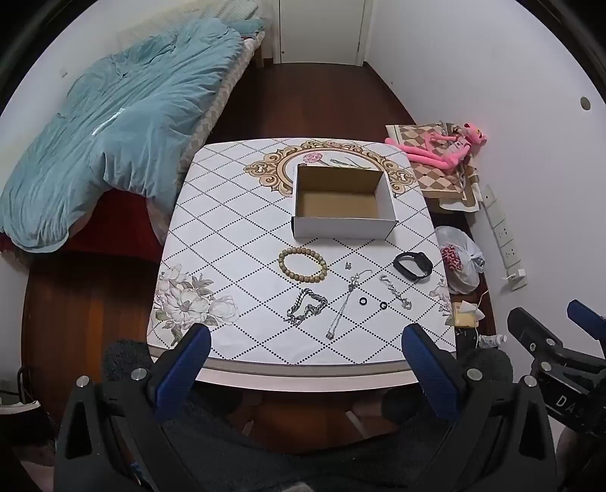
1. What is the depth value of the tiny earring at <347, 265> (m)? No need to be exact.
0.41 metres
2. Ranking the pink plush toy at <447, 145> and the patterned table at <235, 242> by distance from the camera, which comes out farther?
the pink plush toy
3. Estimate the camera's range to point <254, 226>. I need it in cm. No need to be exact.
44 centimetres
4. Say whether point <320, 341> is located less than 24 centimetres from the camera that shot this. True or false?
false
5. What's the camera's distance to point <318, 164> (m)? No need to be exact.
0.52 metres
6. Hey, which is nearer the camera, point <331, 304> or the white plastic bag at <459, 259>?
point <331, 304>
